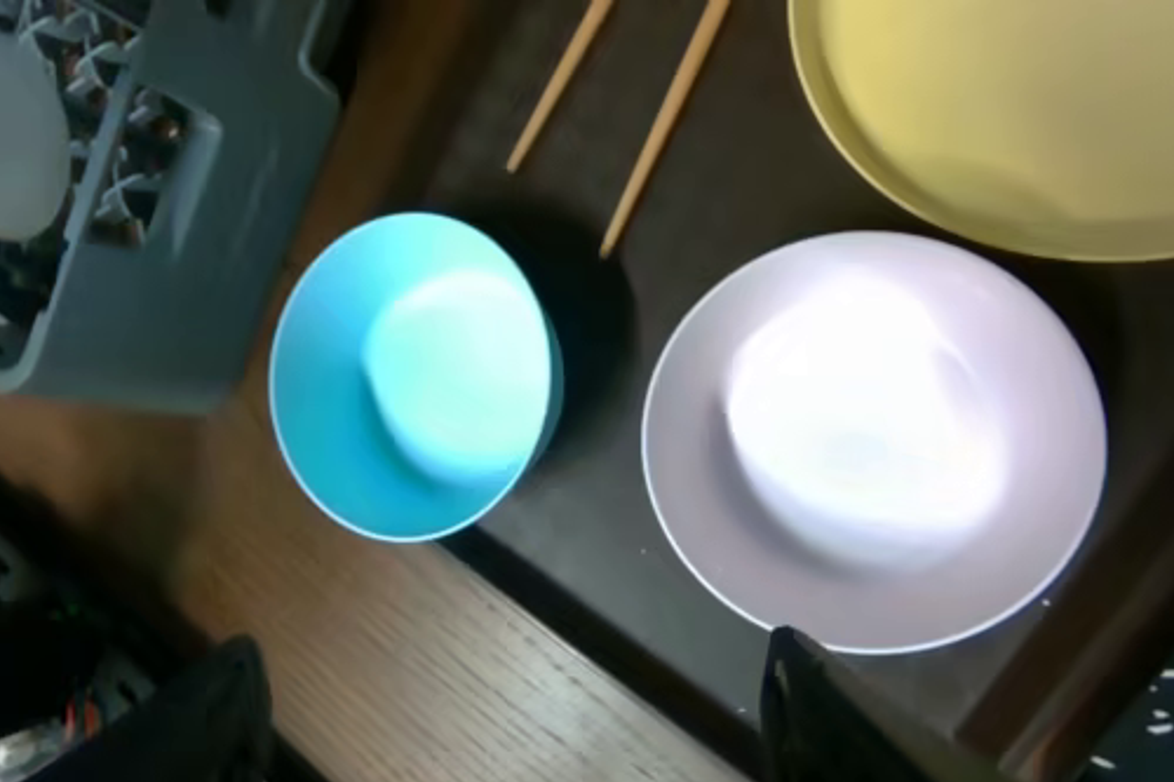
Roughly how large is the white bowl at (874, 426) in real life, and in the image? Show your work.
Actual size ~ 11.9 cm
Edge pixels: (874, 233), (874, 651)
Size in the image = 651 - 233 = 418 px
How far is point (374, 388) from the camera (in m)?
0.334
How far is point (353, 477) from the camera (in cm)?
31.0
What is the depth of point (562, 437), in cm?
30.1
